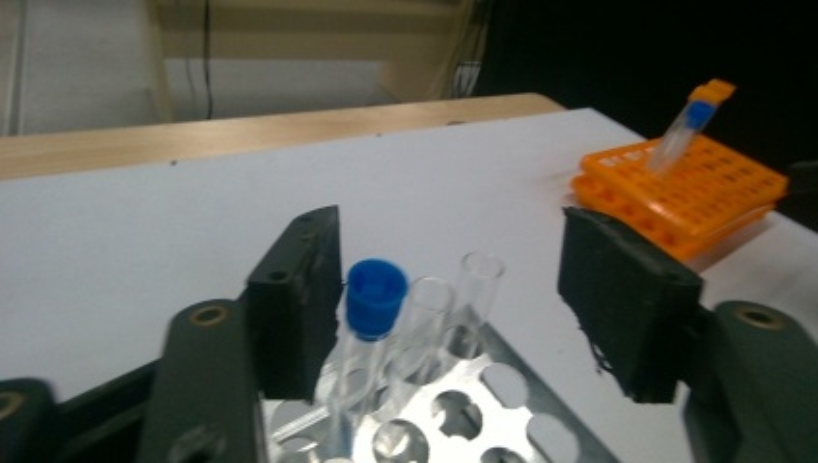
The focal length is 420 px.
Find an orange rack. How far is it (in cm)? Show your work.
Location: (685, 207)
Opposite edges: (604, 151), (744, 224)
Apparent span = sqrt((744 - 604)^2 + (224 - 151)^2) = 158 px
Actual span ≈ 14.5 cm
Depth = focal length * actual span / apparent span = 420 * 14.5 / 158 = 38.5 cm
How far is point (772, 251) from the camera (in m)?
0.426
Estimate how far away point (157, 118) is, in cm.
166.6
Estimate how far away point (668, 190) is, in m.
0.378
